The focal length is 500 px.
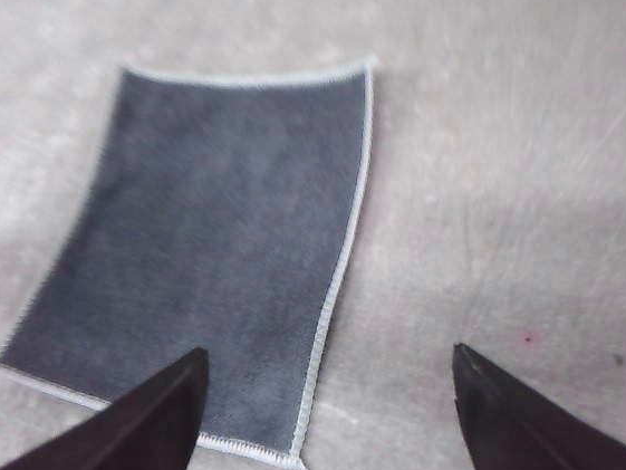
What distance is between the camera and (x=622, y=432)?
206 millimetres

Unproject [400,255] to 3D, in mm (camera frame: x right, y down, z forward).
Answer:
(49, 11, 281)

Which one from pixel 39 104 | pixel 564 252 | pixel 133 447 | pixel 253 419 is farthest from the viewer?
pixel 39 104

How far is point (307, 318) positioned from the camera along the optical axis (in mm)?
285

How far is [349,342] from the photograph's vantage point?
10.64 inches

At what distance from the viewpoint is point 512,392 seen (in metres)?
0.097

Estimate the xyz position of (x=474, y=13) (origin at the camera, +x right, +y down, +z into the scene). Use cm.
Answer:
(10.8, -14.7, 33.6)

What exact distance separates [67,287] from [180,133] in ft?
0.456

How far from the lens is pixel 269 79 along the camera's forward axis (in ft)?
1.271

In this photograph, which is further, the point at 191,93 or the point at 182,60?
the point at 182,60

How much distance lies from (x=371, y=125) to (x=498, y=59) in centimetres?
8.7

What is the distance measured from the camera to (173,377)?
4.21 inches

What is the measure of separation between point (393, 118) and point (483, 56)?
6.8 centimetres

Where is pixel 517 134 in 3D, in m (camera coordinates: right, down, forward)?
(0.116, -0.057, 0.285)

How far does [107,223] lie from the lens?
0.382m

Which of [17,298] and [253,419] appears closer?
[253,419]

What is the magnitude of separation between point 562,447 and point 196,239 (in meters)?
0.293

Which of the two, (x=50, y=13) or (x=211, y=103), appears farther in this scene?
(x=50, y=13)

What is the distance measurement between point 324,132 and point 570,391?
213 mm

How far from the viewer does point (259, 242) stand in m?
0.323

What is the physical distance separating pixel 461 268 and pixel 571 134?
0.096 metres

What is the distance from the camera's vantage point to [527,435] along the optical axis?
0.084 metres

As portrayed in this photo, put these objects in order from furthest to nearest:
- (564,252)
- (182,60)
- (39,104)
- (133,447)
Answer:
(39,104)
(182,60)
(564,252)
(133,447)
